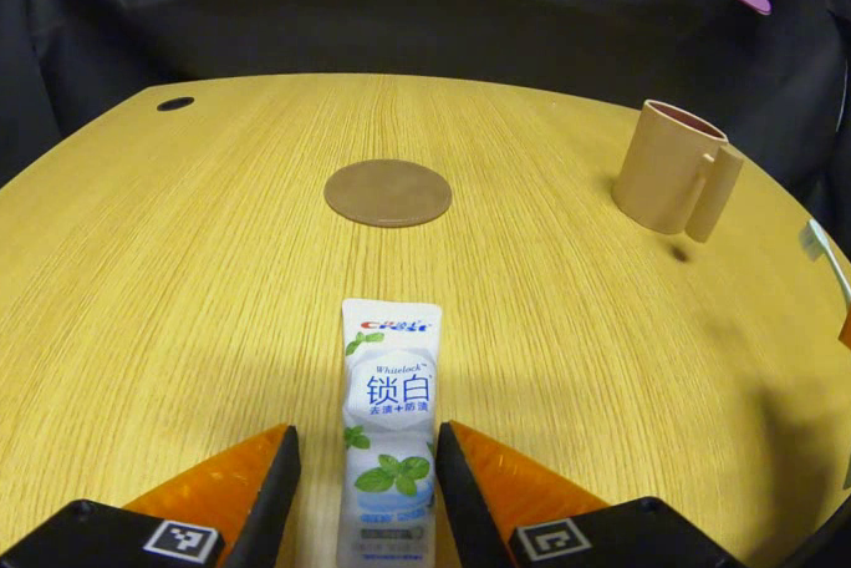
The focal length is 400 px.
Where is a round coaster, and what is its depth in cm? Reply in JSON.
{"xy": [385, 192], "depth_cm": 25.9}
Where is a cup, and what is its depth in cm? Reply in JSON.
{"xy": [683, 163], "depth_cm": 20.0}
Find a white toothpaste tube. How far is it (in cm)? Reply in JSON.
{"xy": [391, 329], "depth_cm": 16.9}
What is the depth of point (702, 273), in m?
0.21
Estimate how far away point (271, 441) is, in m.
0.12
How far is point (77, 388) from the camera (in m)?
0.14
